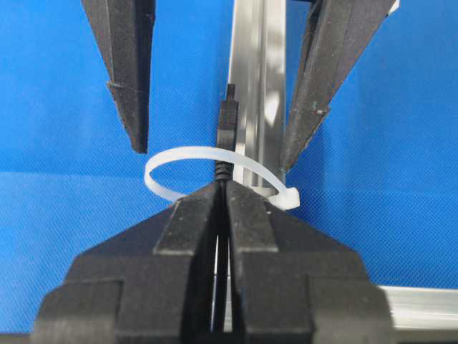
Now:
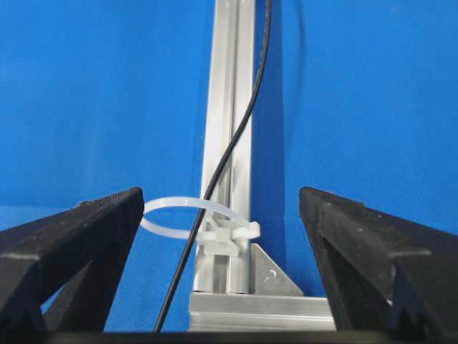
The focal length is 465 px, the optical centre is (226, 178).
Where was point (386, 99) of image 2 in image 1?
[445, 52]
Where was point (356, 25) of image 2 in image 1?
out of view
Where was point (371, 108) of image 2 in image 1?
[428, 62]
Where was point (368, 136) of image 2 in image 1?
[426, 94]
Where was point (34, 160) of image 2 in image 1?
[25, 120]
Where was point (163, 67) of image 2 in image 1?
[178, 16]
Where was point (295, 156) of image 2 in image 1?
[337, 117]
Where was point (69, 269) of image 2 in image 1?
on the gripper
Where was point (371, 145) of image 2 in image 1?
[429, 104]
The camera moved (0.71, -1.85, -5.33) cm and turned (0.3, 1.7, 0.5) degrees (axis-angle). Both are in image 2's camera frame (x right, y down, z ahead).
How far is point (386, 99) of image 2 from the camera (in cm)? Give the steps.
In image 1: (445, 52)
Lens distortion: small
Without the rotation = (445, 52) rotated by (-0.3, -1.7, -0.5) degrees = (427, 54)
Shift in y = 54 - 99 = -45 px
Pixels from centre = 54 - 178 = -124 px
Depth = (focal length × move down - pixels from centre × move ahead) / shift = (465 × (-1.85) - (-124) × (-5.33)) / (-45) = (-860.25 - 660.92) / (-45) = -1521.17 / (-45) = 33.8 cm
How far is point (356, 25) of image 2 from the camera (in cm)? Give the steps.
In image 1: out of view, so can't triangulate
Estimated depth ≈ 37.1 cm
